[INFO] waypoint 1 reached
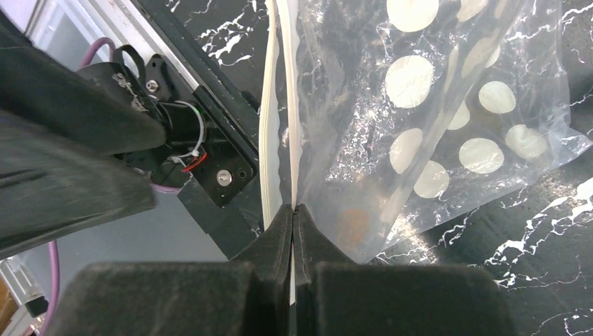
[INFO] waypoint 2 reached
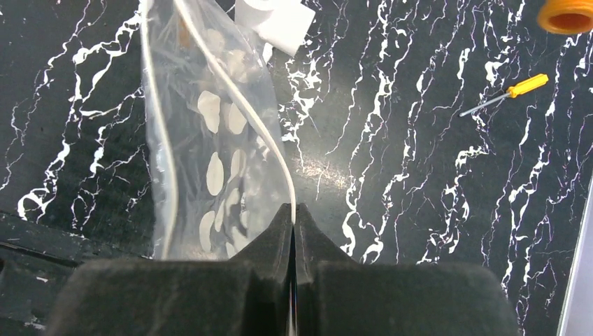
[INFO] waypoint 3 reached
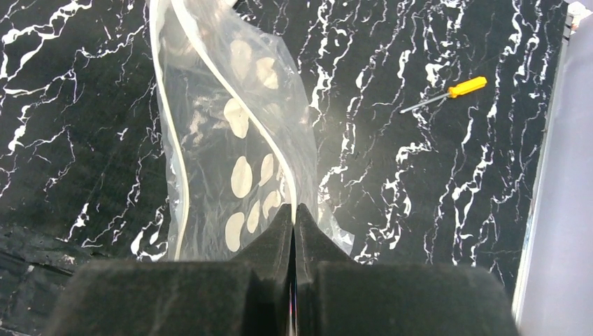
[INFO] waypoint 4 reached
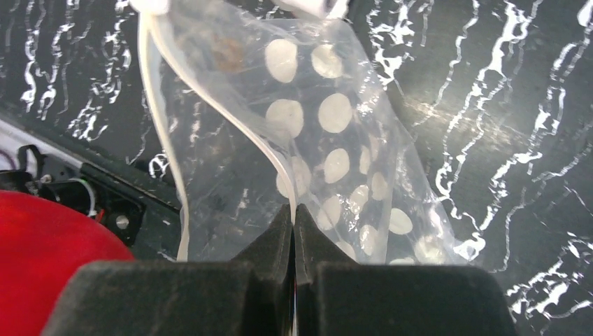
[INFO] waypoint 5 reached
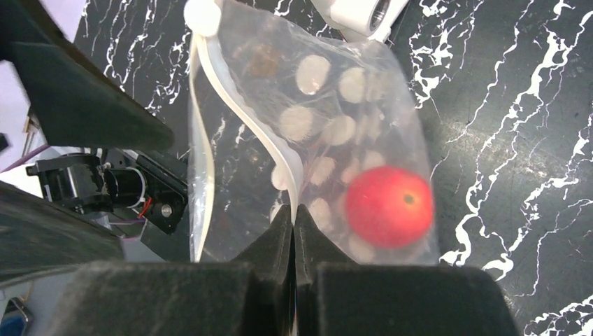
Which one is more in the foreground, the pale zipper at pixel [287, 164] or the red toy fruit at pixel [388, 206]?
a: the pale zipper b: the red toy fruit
a

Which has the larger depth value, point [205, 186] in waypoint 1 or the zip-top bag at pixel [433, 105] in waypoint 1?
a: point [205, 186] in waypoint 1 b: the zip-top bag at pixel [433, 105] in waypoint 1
a

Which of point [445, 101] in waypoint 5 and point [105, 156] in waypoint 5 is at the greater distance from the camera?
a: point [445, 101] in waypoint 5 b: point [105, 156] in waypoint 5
b

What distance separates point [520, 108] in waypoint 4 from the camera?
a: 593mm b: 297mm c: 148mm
b

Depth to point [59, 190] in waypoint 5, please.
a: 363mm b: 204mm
a

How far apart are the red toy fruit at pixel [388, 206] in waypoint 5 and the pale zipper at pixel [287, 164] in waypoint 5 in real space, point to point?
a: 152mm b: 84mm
a

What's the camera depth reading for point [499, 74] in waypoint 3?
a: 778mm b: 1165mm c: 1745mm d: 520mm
d

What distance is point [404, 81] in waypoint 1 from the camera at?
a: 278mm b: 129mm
a

